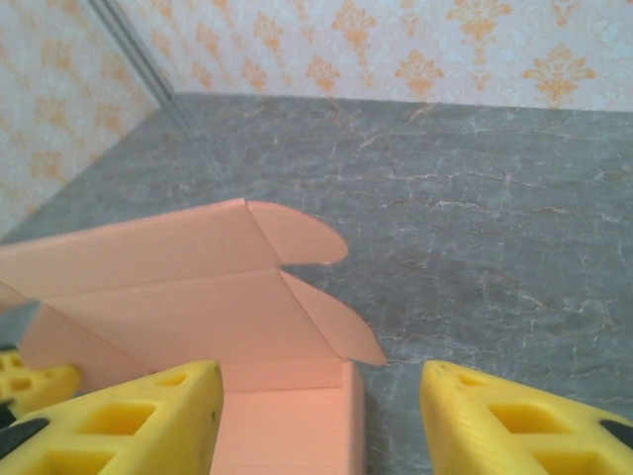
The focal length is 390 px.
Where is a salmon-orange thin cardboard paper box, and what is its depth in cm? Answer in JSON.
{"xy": [161, 292], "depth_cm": 19.3}
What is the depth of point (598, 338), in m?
0.236
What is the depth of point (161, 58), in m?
0.731
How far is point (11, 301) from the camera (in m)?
0.207
